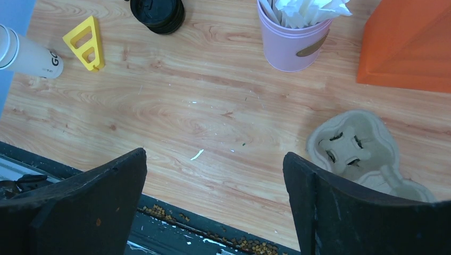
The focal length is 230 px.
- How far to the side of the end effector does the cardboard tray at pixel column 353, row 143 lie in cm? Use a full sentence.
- The lateral move that lines the hand up with the cardboard tray at pixel column 353, row 143 is 20.8 cm to the right.
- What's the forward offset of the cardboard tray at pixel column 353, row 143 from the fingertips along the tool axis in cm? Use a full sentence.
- The remaining forward travel before the fingers are even with the cardboard tray at pixel column 353, row 143 is 12.3 cm.
